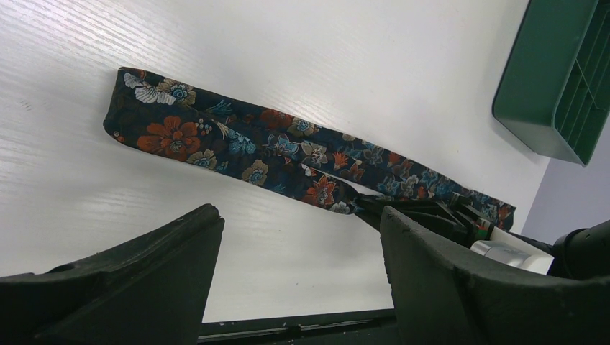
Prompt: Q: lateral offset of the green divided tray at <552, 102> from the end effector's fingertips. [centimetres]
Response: Right by 32.5 centimetres

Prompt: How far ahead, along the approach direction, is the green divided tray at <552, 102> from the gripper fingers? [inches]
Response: 10.1 inches

